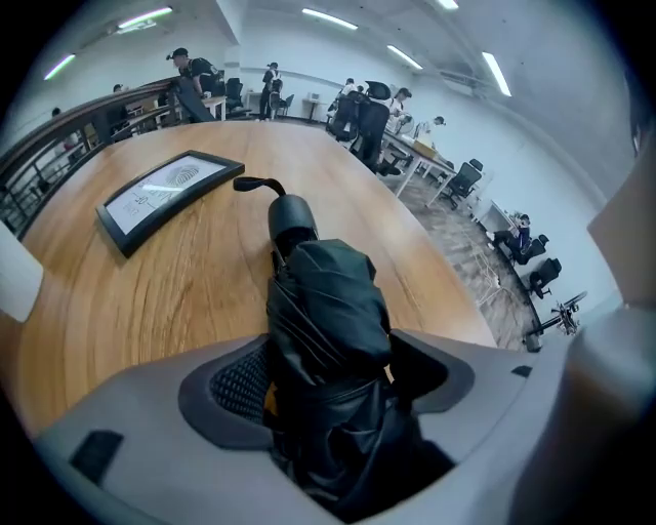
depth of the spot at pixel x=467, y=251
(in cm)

206.3 cm

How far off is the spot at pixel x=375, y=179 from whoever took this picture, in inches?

13.7 in

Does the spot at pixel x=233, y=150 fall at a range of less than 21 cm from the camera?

nope

